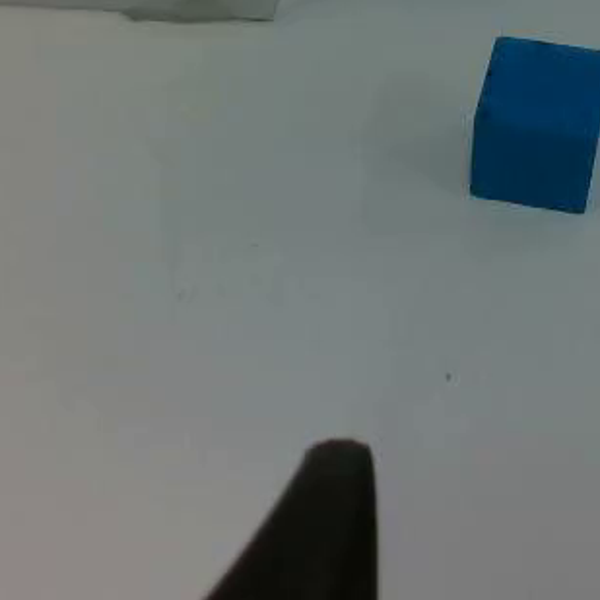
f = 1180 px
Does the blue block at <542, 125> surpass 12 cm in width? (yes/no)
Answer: No.
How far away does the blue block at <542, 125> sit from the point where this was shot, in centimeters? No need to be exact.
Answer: 46 cm.
